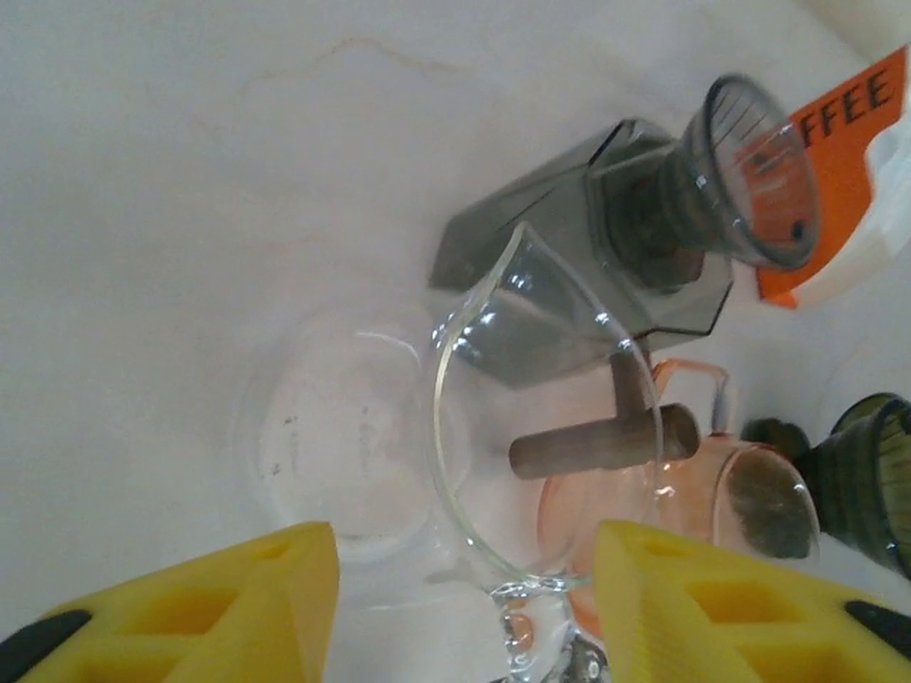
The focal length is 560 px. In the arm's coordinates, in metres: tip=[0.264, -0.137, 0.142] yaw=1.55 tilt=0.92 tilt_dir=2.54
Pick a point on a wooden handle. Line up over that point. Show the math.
Wooden handle: pixel (584, 447)
Where the gripper would land: (252, 524)
Error right in the picture ≈ 0.105 m
Error up in the picture ≈ 0.026 m
Picture right, in the arm's axes = (cos(yaw), sin(yaw)) = (cos(1.55), sin(1.55)) = (0.021, 1.000)
Picture up, in the arm's axes = (-sin(yaw), cos(yaw)) = (-1.000, 0.021)
Move = error right × picture right + error up × picture up = 0.105 × (0.021, 1.000) + 0.026 × (-1.000, 0.021) = (-0.024, 0.106) m
New position = tip + move = (0.264, -0.137) + (-0.024, 0.106) = (0.240, -0.031) m
Length of the move = √((-0.024)² + 0.106²) = 0.109 m
Lined up already (within 0.02 m)? 0.109 ≥ 0.02, so no
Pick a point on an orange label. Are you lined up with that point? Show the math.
Orange label: pixel (843, 150)
Where the gripper would land: (252, 524)
Error right in the picture ≈ 0.335 m
Error up in the picture ≈ 0.227 m
Picture right, in the arm's axes = (cos(yaw), sin(yaw)) = (cos(1.55), sin(1.55)) = (0.021, 1.000)
Picture up, in the arm's axes = (-sin(yaw), cos(yaw)) = (-1.000, 0.021)
Move = error right × picture right + error up × picture up = 0.335 × (0.021, 1.000) + 0.227 × (-1.000, 0.021) = (-0.220, 0.340) m
New position = tip + move = (0.264, -0.137) + (-0.220, 0.340) = (0.044, 0.203) m
Length of the move = √((-0.220)² + 0.340²) = 0.405 m
Lined up (within 0.02 m)? 0.405 ≥ 0.02, so no
